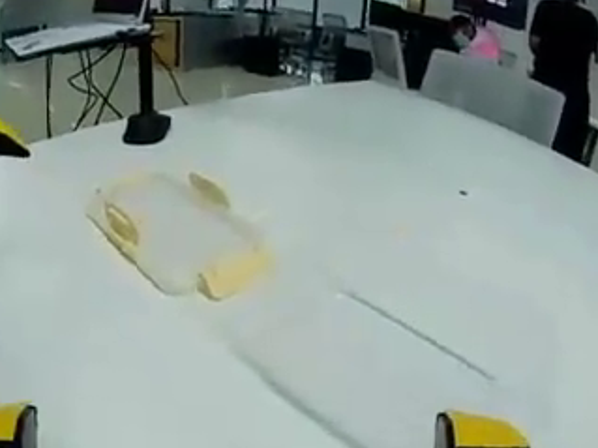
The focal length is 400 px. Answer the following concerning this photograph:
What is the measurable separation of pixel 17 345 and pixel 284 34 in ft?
15.982

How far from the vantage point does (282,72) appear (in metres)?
4.444

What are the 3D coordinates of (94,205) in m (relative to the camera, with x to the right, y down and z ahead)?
(-0.209, -0.019, 0.369)

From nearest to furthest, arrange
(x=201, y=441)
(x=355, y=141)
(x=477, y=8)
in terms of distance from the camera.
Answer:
(x=201, y=441), (x=355, y=141), (x=477, y=8)

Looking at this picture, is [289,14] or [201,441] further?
[289,14]

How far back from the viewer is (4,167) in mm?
419

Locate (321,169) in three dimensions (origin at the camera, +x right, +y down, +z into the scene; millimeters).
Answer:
(30, -70, 508)

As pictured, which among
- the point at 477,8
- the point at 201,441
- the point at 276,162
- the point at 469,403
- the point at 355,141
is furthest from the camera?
the point at 477,8

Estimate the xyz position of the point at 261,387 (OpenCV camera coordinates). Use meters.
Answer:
(-0.020, 0.099, 0.226)

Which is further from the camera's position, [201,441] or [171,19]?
[171,19]

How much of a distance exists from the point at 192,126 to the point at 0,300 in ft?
1.391

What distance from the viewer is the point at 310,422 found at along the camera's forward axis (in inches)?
8.23

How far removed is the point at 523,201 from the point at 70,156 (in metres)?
0.654

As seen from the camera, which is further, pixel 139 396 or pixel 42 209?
pixel 42 209

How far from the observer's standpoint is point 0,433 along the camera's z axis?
0.067m

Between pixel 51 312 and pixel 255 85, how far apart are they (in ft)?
12.610

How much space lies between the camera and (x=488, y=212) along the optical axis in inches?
18.67

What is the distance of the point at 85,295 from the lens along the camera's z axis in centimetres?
26.3

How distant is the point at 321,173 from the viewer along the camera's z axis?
1.638 feet

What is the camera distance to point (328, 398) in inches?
8.88

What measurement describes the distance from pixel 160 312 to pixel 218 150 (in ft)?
1.003

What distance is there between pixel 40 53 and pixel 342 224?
0.564 m

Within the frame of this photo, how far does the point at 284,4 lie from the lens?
4.583 metres
